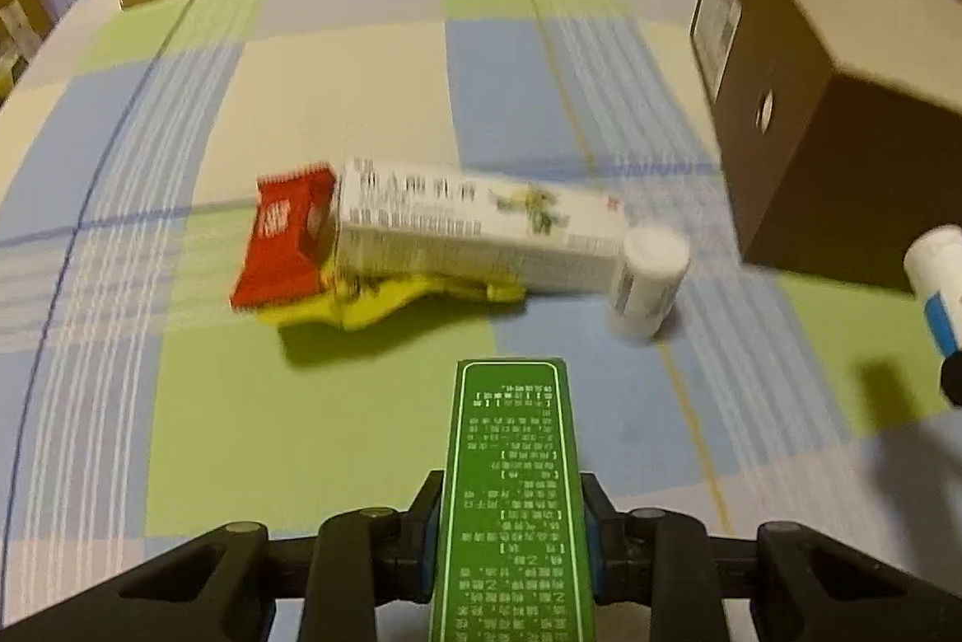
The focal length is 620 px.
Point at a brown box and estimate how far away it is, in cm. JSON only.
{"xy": [902, 141], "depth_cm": 21.4}
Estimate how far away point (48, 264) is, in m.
0.259
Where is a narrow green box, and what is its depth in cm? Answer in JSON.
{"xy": [514, 471], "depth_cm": 12.9}
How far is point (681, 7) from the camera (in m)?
0.455
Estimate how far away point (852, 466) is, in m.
0.235
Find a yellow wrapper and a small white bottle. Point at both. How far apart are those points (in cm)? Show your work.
Yellow wrapper: at (375, 302), depth ≈ 23.7 cm
Small white bottle: at (647, 277), depth ≈ 22.8 cm
Gap across the image ≈ 10.5 cm
Depth gap = 23.7 - 22.8 = 0.9 cm
Distance = √(gap across the image² + depth gap²) = √(10.5² + 0.9²) = 10.5 cm
